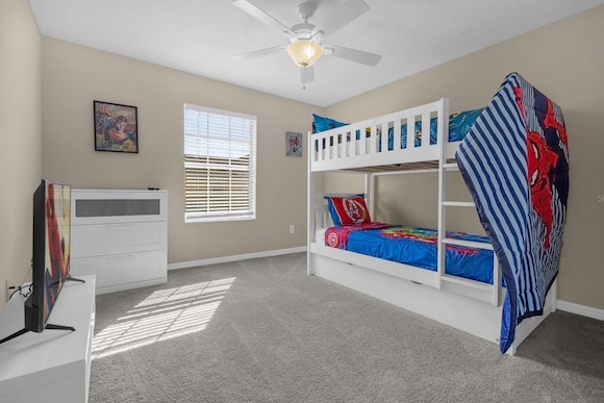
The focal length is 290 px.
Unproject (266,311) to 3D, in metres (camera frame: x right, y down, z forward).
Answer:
(-0.29, 0.89, 2.36)

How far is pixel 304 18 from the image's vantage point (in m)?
2.35

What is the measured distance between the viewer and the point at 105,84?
3120mm

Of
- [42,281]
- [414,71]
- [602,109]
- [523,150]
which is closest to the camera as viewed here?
[42,281]

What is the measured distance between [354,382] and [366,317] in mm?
800

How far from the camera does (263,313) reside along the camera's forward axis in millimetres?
2325

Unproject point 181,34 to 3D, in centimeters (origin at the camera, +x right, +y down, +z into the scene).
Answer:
(-113, -157, 273)

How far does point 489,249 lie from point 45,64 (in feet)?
13.6

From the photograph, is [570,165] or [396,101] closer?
[570,165]

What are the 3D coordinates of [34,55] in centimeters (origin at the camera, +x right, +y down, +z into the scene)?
(-227, -124, 248)

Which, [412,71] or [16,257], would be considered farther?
[412,71]

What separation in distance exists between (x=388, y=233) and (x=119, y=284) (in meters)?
2.65

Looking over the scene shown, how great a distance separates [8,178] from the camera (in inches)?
70.0

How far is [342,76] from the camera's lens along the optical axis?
12.0 feet

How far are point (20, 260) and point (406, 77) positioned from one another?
13.6 ft

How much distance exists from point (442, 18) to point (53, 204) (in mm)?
2995

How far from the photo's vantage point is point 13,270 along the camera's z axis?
71.3 inches

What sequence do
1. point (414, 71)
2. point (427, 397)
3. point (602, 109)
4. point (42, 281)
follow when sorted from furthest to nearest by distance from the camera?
point (414, 71), point (602, 109), point (427, 397), point (42, 281)

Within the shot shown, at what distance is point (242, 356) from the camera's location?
1735 millimetres

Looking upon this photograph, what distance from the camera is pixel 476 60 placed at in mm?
2992

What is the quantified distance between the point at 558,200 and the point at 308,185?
2222 mm

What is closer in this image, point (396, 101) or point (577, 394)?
point (577, 394)

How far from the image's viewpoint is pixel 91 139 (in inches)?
121
